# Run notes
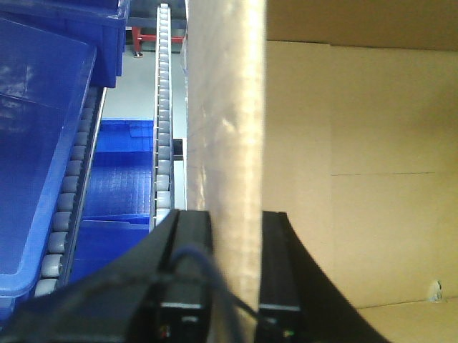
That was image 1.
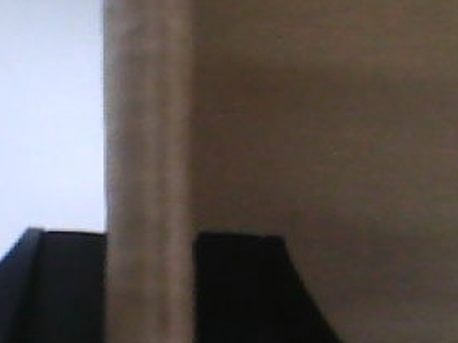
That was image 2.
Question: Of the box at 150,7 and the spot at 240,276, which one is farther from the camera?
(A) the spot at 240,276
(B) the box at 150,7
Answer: A

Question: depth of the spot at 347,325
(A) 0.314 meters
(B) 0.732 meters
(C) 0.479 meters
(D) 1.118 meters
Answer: A

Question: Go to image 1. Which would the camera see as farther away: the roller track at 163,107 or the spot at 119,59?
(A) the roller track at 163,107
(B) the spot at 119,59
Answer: A

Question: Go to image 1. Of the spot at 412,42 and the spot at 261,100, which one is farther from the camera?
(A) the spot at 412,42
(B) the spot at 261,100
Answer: A

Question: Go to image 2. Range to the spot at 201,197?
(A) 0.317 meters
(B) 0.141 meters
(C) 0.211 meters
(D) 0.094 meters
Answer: A

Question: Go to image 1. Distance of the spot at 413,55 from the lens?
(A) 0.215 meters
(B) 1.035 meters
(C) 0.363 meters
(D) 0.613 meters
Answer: C

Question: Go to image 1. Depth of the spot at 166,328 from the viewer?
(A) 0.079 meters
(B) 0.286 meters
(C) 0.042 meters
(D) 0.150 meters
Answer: A

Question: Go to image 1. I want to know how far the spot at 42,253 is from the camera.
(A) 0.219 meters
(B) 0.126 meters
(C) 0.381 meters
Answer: C

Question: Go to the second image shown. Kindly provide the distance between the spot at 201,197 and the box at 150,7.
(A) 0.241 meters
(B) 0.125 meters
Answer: A

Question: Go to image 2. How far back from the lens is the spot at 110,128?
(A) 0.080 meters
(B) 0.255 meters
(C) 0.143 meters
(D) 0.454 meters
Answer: A

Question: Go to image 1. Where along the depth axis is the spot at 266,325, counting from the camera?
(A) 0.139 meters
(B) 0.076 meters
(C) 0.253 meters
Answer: B

